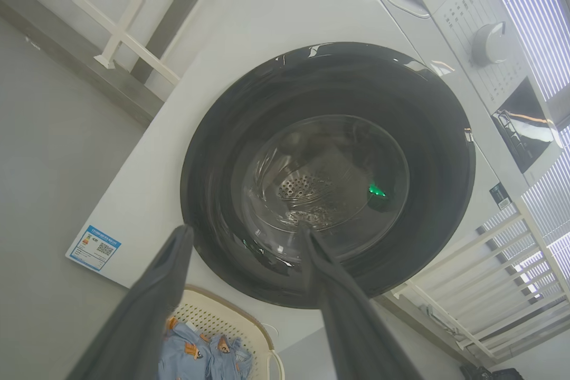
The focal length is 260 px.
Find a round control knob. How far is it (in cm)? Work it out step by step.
Position in the image: (491, 43)
Endpoints: (485, 25), (492, 63)
Size in the image = √((492 − 485)² + (63 − 25)²) = 39 px
Actual size ≈ 5.1 cm
Depth = focal length × actual size / size in the image = 260 × 5.1 / 39 = 34.0 cm
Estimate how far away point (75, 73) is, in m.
1.024
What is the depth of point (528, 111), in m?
0.381
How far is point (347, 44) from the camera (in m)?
0.316
